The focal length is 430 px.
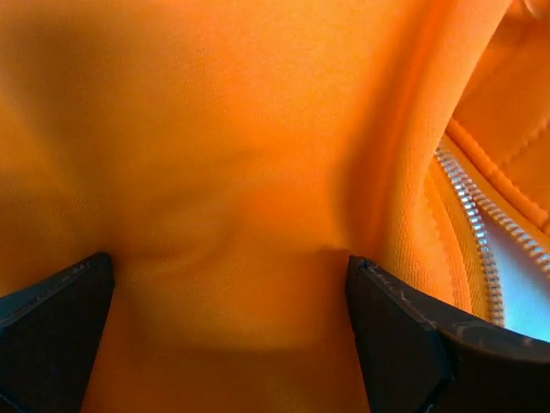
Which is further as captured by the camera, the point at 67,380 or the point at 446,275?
the point at 446,275

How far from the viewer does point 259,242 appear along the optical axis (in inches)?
5.58

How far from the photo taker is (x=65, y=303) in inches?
4.29

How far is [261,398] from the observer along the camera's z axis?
5.76 inches

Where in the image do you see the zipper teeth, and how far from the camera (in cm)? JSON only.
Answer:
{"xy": [477, 229], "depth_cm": 14.8}

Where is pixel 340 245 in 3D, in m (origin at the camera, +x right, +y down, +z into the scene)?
(0.022, 0.013, 0.148)

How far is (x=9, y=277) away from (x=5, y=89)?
0.06 meters

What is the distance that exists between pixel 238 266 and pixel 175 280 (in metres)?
0.02

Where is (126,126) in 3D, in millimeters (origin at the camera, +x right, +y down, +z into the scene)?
(-44, -24, 124)

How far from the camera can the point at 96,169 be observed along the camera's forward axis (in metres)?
0.13

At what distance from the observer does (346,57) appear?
130mm

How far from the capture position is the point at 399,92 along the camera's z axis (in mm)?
134

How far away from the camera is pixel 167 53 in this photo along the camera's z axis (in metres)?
0.12

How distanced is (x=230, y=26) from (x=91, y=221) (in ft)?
0.24

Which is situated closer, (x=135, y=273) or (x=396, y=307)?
(x=396, y=307)

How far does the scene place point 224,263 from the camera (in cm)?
14.0

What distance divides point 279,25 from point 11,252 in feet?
0.35
